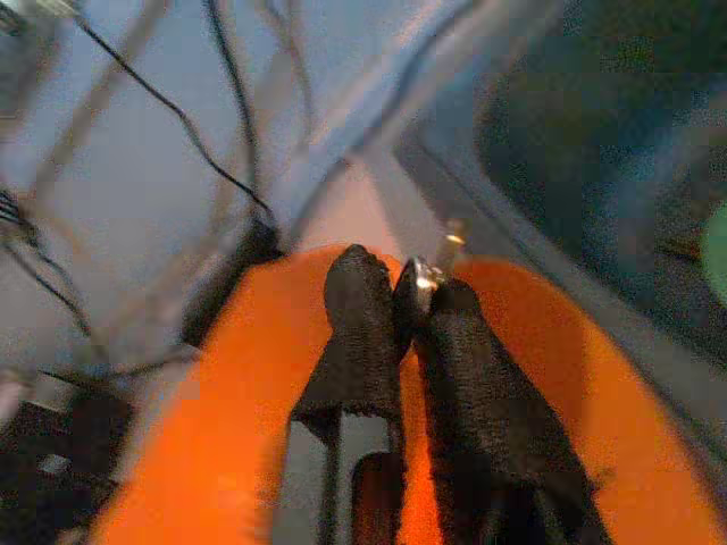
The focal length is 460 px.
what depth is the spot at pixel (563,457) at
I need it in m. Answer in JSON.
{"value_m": 0.059}

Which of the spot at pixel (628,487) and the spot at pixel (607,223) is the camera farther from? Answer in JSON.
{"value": "spot at pixel (607,223)"}

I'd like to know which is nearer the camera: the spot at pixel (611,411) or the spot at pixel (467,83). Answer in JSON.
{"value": "spot at pixel (611,411)"}

